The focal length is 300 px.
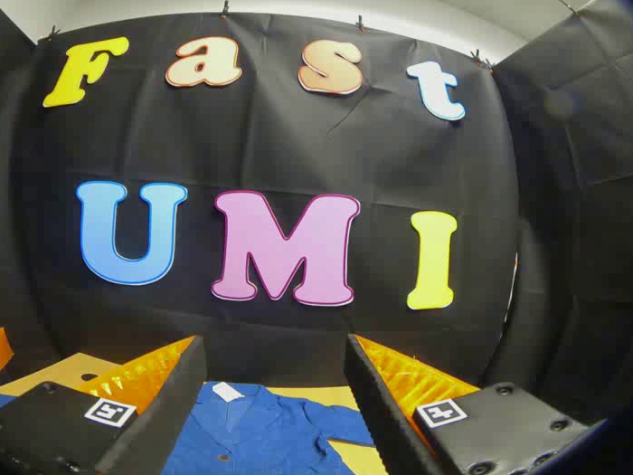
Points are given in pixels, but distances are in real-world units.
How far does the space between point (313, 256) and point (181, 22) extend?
3.414 ft

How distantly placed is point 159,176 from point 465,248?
0.924m

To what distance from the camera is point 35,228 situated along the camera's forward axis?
546mm

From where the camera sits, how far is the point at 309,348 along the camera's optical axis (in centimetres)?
72.8

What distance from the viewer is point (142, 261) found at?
636 mm

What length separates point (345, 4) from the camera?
0.969 meters

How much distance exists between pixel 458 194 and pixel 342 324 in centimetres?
57.2

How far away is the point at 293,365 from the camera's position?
2.392 feet

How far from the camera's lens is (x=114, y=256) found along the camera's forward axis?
615mm

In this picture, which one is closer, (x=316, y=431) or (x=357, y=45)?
(x=316, y=431)

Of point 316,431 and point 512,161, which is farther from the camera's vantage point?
point 512,161

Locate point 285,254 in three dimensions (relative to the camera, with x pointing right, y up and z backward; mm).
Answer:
(-75, -48, -703)

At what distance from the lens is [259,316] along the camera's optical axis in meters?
0.698

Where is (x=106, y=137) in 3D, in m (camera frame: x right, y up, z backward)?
(-0.583, 0.316, -0.609)

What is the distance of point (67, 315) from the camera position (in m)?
0.587

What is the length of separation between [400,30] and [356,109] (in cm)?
75.0

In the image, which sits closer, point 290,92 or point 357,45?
point 290,92

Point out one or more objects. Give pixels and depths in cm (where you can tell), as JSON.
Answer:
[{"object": "sleeve", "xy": [345, 425], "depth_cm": 53.6}, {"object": "shirt", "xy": [256, 471]}, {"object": "table", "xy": [360, 461]}]
